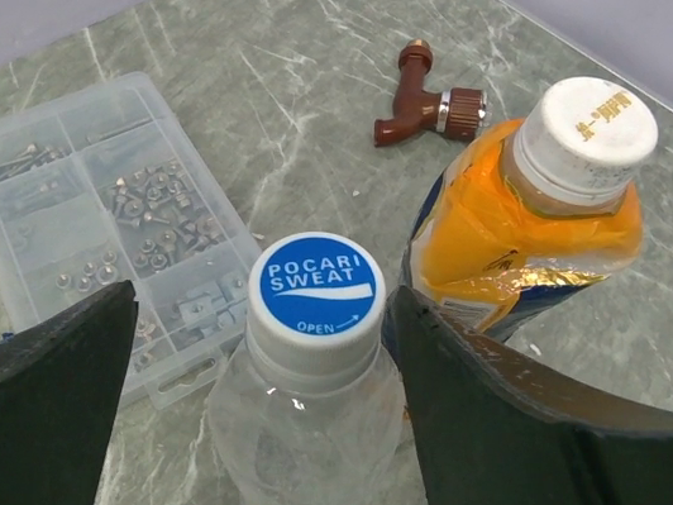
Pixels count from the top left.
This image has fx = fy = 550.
Pulling a blind down over this picture from the top, which disappears first: the white cap at (586,138) or the bottle at (525,230)?
A: the white cap B: the bottle
Answer:
A
Would the bottle at (525,230) appear on the left or right if this photo were shown mirrored?
A: right B: left
Answer:
B
